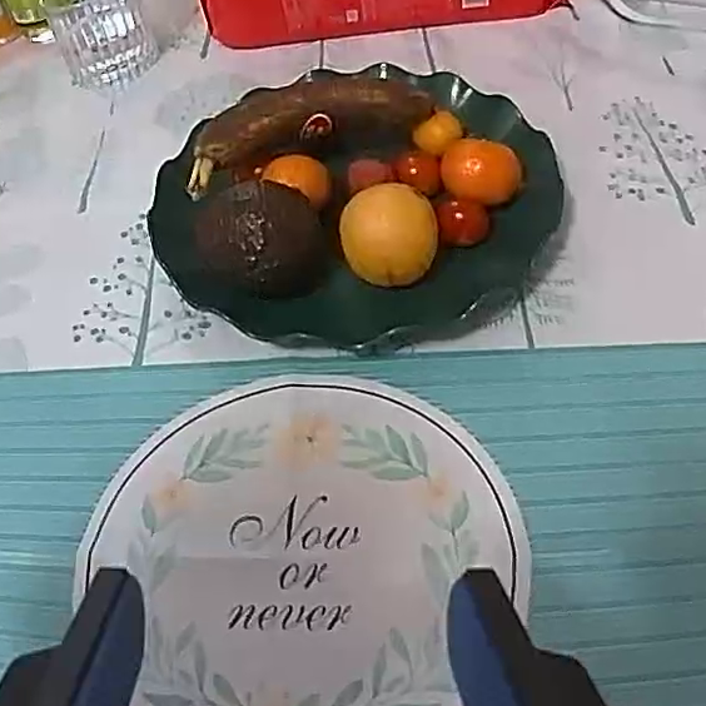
Query: Is the dark avocado skinnier than 3 centimetres?
Result: no
Query: As the camera sees it, how much left or right, up or down, and forward or back does the dark avocado at (260, 234) need to travel to get to the dark green fruit plate at (343, 313)? I need it in cm. Positive means right and up and forward.
Result: (4.2, -3.8, 1.9)
